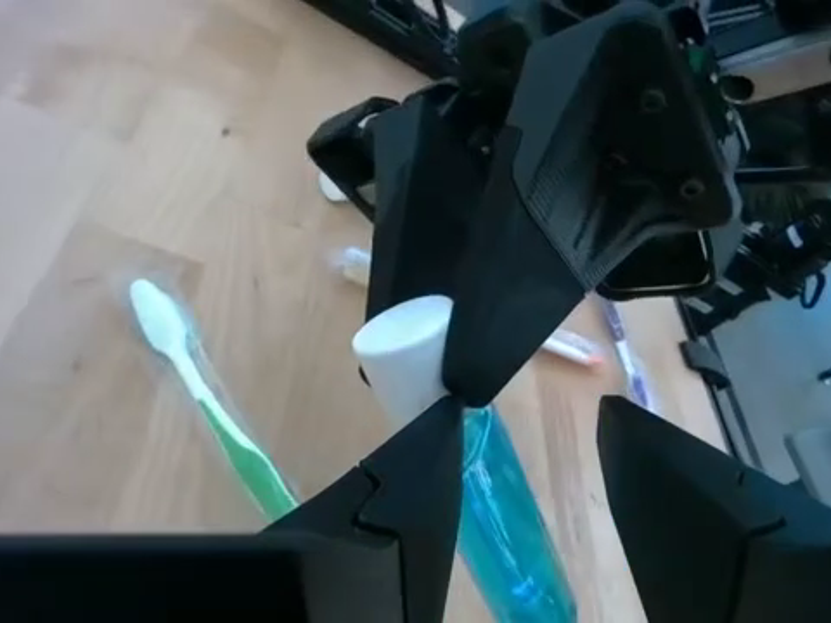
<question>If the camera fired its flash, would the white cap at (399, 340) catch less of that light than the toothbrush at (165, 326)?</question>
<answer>no</answer>
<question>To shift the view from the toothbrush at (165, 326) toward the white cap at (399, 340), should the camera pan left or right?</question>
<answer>right</answer>
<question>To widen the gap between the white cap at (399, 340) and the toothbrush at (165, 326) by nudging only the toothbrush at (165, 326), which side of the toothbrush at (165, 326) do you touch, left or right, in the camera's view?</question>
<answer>right</answer>
